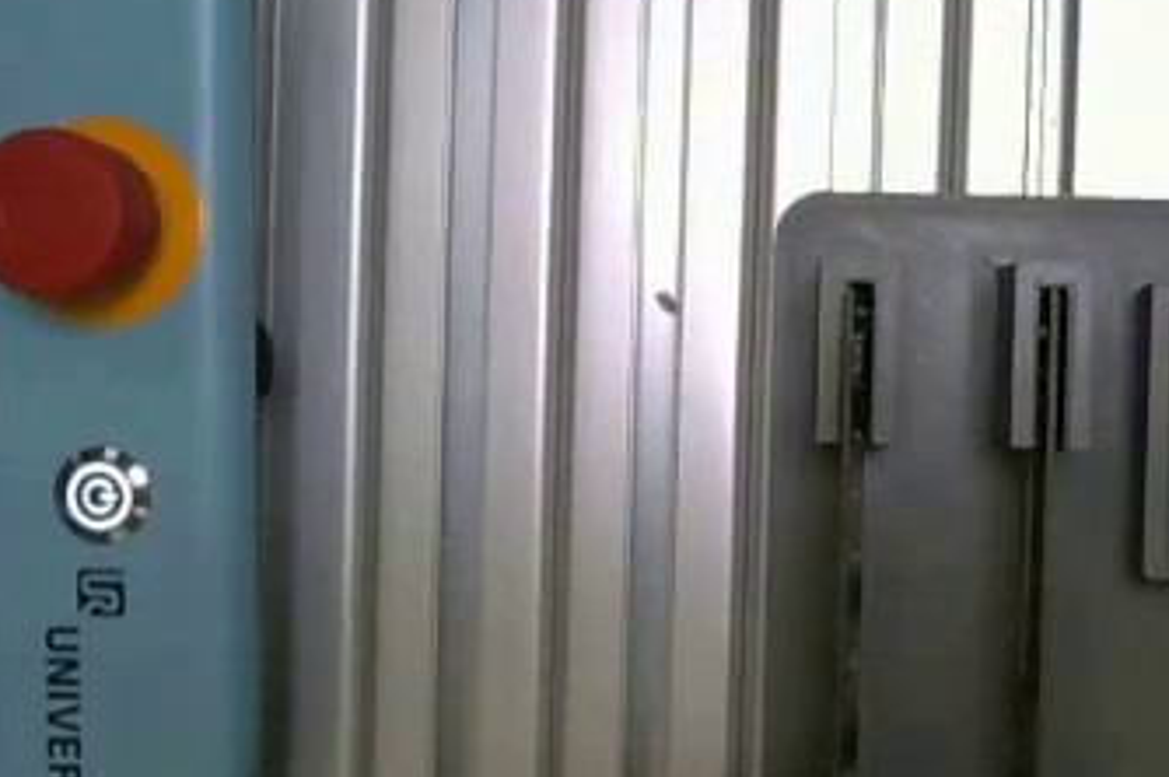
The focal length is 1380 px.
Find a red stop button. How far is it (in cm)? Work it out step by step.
Position in the image: (64, 218)
Endpoints: (63, 131), (63, 302)
Apparent span = 302 − 131 = 171 px
Physical span ≈ 2.8 cm
Distance = focal length × physical span ÷ apparent span = 1380 × 2.8 ÷ 171 = 22.6 cm
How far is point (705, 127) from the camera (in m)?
0.29
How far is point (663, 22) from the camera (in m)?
0.29
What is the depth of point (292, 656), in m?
0.29
